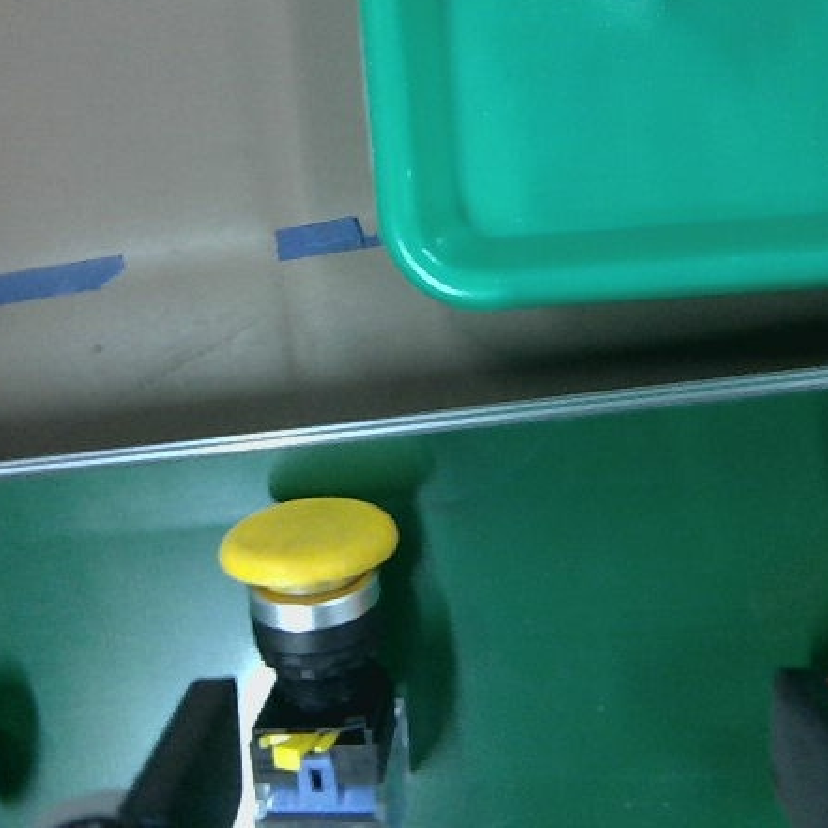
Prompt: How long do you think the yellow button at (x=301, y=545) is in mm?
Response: It's about 39mm long.

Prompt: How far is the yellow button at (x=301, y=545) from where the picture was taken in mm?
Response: 194mm from the camera.

